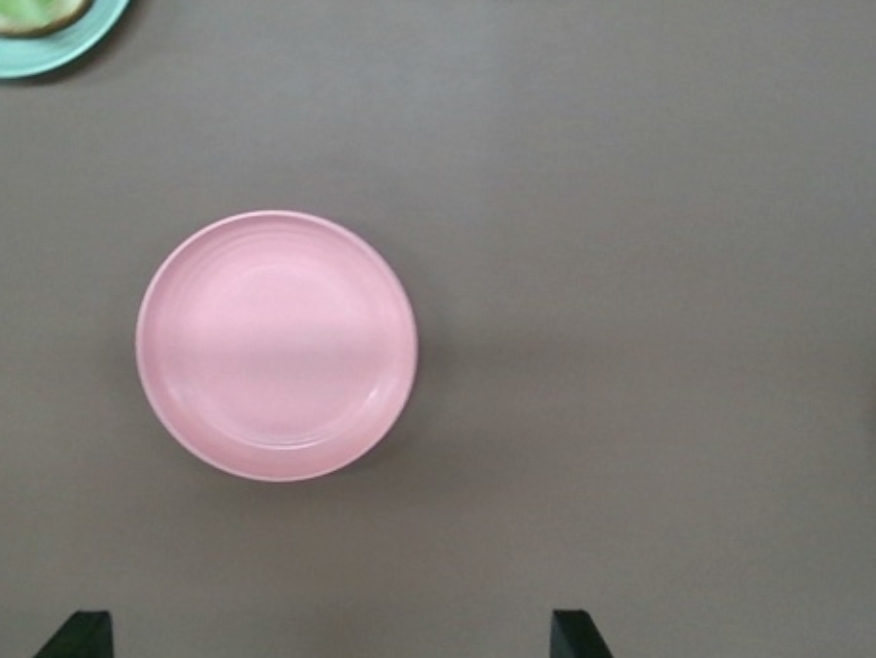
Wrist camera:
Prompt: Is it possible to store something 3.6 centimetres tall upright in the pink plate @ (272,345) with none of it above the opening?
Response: No

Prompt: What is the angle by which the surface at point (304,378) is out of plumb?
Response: 89°

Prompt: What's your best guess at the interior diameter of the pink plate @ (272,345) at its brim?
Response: 18.7 centimetres

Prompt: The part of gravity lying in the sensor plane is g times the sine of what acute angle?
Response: 13°

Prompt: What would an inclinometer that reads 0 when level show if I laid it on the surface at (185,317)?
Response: 22°

